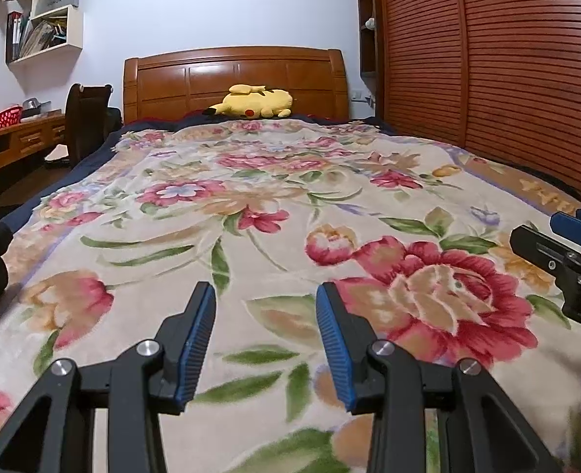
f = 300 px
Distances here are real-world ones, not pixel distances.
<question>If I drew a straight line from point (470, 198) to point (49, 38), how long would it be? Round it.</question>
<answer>233 centimetres</answer>
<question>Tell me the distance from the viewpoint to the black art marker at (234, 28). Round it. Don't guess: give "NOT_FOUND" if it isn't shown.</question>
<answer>NOT_FOUND</answer>
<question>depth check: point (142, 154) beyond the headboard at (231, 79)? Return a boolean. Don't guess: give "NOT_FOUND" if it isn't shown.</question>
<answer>false</answer>
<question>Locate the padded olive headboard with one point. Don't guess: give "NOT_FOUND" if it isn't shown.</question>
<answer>NOT_FOUND</answer>
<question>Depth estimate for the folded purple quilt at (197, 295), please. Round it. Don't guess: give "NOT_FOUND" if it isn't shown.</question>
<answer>NOT_FOUND</answer>
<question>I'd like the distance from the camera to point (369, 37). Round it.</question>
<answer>169 centimetres</answer>
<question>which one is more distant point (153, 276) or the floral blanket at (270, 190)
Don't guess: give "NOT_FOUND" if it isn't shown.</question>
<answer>the floral blanket at (270, 190)</answer>
